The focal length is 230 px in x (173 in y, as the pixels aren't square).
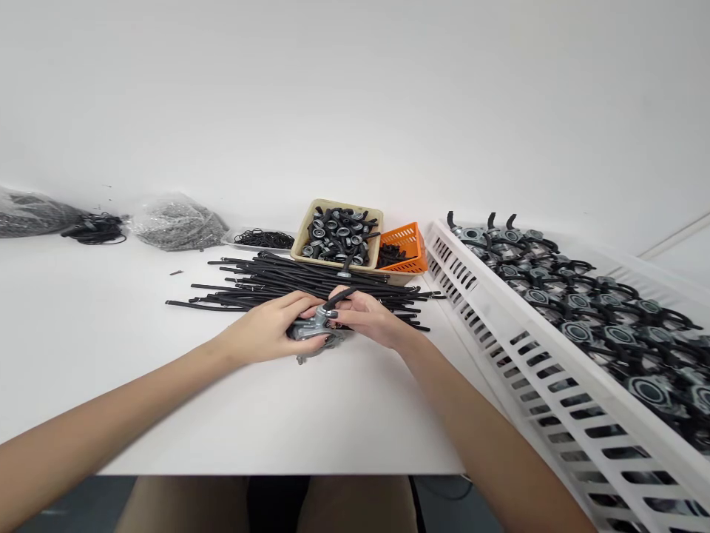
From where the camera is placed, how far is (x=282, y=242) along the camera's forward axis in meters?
0.506

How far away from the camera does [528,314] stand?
0.279 meters

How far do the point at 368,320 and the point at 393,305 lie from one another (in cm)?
14.2

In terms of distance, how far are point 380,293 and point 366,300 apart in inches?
4.01

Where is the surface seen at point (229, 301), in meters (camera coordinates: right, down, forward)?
(-0.186, 0.068, 0.332)

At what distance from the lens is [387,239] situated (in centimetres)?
52.6

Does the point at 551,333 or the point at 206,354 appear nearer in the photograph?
the point at 206,354

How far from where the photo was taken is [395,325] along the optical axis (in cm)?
27.3

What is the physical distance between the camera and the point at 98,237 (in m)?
0.408

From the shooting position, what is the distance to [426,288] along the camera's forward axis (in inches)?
19.54

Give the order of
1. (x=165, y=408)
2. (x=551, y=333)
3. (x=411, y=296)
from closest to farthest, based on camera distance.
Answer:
(x=165, y=408) < (x=551, y=333) < (x=411, y=296)

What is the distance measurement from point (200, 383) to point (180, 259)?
31.9 centimetres

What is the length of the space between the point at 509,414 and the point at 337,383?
210mm

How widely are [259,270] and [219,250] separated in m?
0.160

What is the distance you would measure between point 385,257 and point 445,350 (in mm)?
239

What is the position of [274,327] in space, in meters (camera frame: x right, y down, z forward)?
(-0.088, 0.087, 0.248)

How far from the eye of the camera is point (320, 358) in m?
0.298

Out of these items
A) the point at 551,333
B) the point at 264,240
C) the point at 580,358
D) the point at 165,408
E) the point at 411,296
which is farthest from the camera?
the point at 264,240

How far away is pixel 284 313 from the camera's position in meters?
0.258

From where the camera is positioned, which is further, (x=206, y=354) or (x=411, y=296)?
(x=411, y=296)

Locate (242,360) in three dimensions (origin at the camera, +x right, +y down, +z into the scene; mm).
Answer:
(-118, 131, 237)

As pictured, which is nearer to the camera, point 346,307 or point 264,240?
point 346,307

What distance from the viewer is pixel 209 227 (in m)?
0.449
